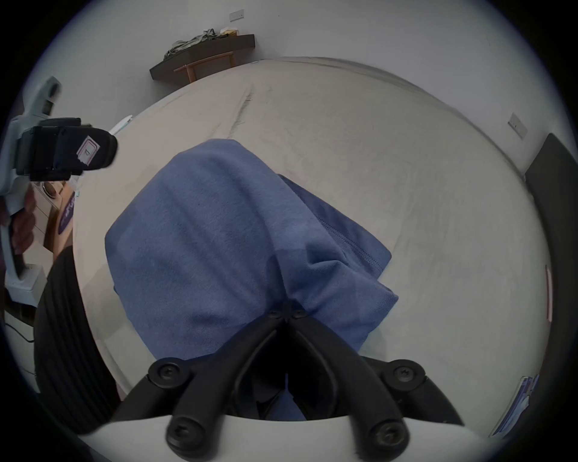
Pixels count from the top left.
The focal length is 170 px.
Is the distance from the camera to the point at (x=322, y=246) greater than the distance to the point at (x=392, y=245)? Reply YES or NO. NO.
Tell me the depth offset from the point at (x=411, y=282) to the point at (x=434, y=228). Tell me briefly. 2.4 cm behind.
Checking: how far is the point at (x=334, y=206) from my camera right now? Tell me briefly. The depth is 16.2 cm.
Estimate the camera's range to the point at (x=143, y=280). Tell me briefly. Approximately 11.2 cm.
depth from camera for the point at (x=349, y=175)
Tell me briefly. Close to 18.3 cm.
